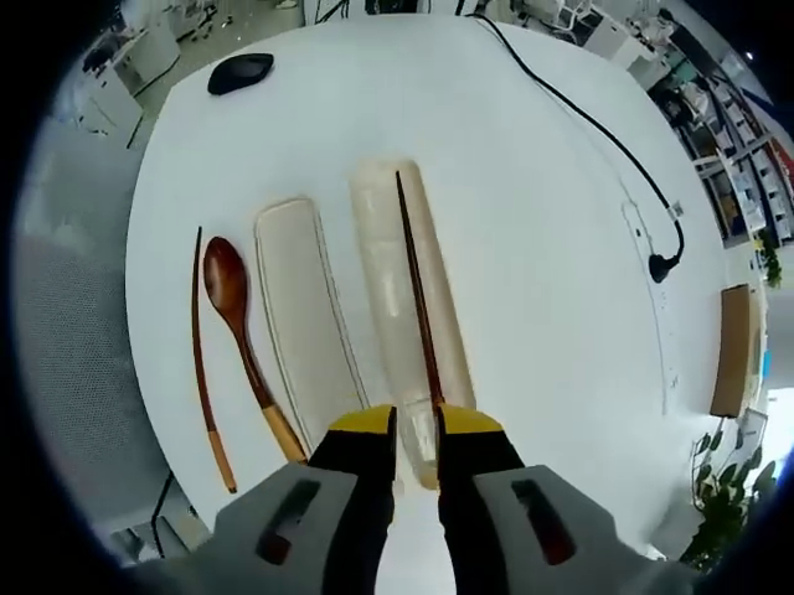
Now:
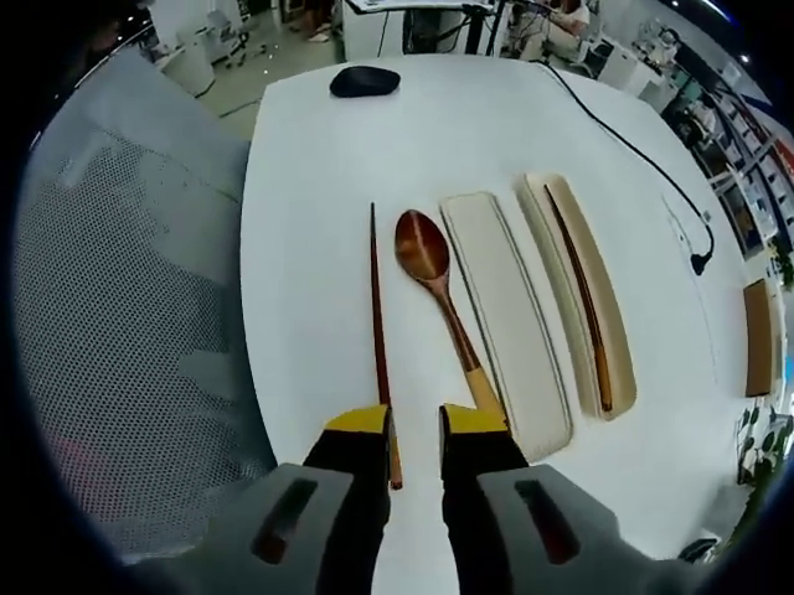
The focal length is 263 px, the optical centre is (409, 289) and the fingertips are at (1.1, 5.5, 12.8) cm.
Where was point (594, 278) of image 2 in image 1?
[435, 277]
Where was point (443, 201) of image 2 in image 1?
[258, 216]
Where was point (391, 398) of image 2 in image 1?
[216, 426]
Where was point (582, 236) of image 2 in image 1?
[426, 225]
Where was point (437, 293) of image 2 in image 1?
[233, 324]
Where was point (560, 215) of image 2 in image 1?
[405, 205]
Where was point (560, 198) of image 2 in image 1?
[411, 186]
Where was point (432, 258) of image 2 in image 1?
[230, 288]
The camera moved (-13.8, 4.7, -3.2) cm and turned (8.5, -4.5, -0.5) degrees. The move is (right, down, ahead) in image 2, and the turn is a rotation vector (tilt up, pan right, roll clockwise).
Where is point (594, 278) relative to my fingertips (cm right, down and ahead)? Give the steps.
In image 1: (435, 277)
Lens distortion: too large to triangulate
Depth by eye: about 19.9 cm
Right of the camera: about 17.1 cm
Down from the camera: about -1.1 cm
From the fingertips = (right, down, depth) - fingertips = (17.1, -1.1, 19.9) - (1.1, 5.5, 12.8) = (16.0, -6.6, 7.1) cm
Between the fingers? no
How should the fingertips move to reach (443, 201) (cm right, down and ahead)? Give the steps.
In image 1: (258, 216)
Lens distortion: too large to triangulate
Depth by eye: about 23.1 cm
Right of the camera: about 3.1 cm
Down from the camera: about -8.1 cm
From the fingertips = (right, down, depth) - fingertips = (3.1, -8.1, 23.1) - (1.1, 5.5, 12.8) = (2.0, -13.6, 10.3) cm
Between the fingers? no
